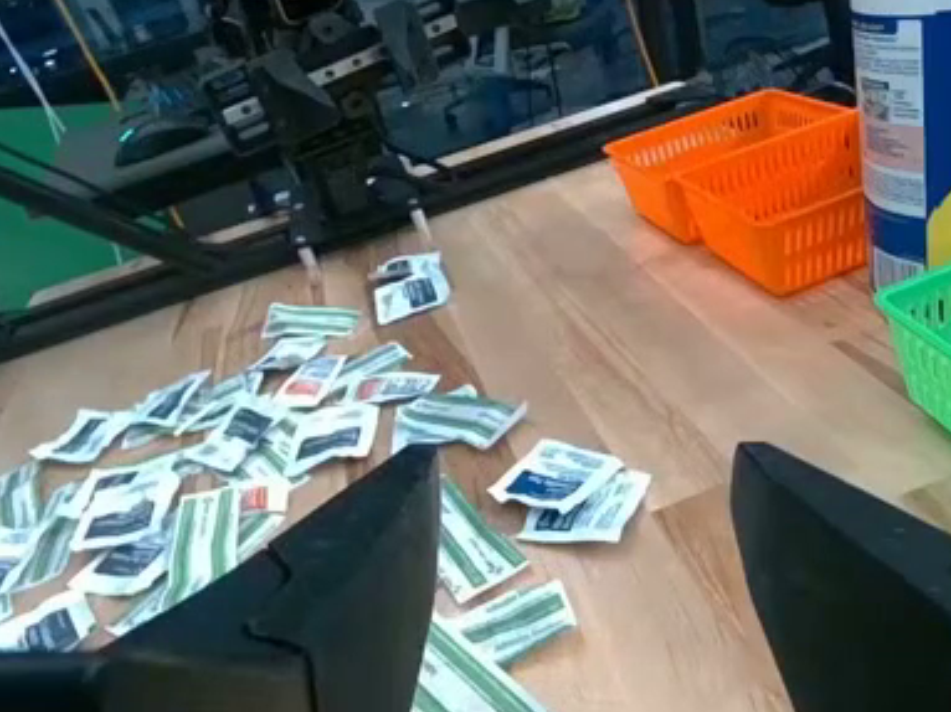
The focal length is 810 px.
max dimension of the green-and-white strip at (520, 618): 1.6 inches
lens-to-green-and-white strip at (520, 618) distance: 12.7 inches
